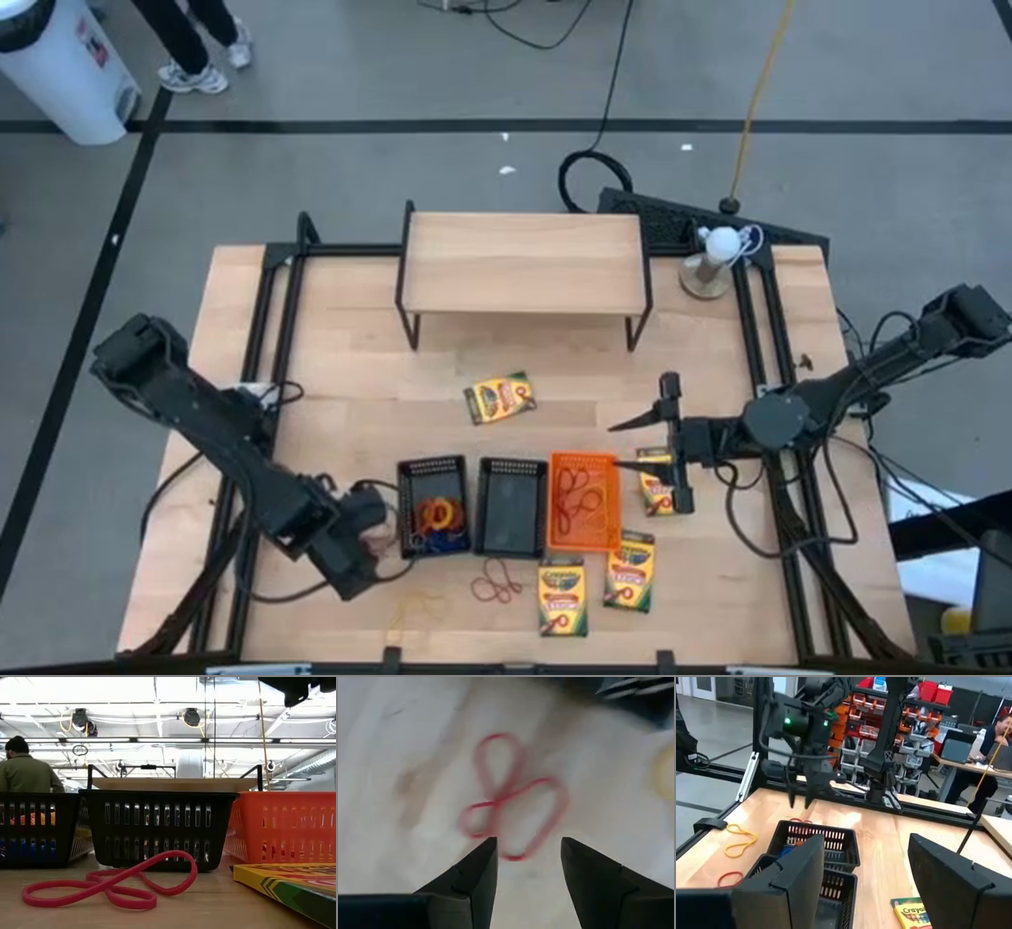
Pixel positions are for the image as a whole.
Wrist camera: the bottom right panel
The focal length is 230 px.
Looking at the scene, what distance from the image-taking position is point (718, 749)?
10.124 feet

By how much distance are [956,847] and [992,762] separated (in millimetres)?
1931

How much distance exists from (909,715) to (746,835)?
1945mm

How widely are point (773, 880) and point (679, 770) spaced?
80.5 cm

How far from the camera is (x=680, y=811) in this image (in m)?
1.895

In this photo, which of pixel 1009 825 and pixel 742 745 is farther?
pixel 742 745

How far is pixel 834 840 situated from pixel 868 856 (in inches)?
3.34

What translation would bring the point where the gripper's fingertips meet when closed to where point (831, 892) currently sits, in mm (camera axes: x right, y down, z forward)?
(-31, 126, 255)

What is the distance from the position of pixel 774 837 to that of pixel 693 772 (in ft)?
1.558

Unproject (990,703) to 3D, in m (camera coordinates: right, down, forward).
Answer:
(2.369, -1.602, 3.636)

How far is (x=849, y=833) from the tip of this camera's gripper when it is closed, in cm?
36.4

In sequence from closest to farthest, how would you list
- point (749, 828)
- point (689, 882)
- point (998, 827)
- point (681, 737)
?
1. point (689, 882)
2. point (998, 827)
3. point (749, 828)
4. point (681, 737)

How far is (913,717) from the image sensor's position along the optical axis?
2.030 meters

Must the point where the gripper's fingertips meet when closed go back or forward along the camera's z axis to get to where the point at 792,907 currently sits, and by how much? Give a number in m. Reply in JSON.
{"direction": "back", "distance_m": 0.047}

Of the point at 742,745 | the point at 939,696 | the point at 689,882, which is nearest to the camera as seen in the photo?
the point at 689,882

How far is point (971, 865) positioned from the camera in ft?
0.238

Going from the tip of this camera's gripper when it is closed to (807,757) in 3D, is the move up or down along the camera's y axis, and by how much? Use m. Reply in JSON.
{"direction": "up", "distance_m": 0.106}

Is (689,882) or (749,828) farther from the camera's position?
(749,828)

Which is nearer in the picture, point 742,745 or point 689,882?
point 689,882

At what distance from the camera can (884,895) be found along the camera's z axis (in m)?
0.402

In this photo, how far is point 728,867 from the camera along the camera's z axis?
0.391 m

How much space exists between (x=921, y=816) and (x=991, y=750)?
78.50 inches

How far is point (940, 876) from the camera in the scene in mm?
76

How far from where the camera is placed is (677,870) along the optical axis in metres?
0.365

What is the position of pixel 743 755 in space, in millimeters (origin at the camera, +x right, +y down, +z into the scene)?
(-1439, -686, 3227)

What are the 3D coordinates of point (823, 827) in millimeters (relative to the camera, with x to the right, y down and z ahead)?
(-43, 50, 467)

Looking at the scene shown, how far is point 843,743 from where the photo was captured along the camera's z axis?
227.9 centimetres
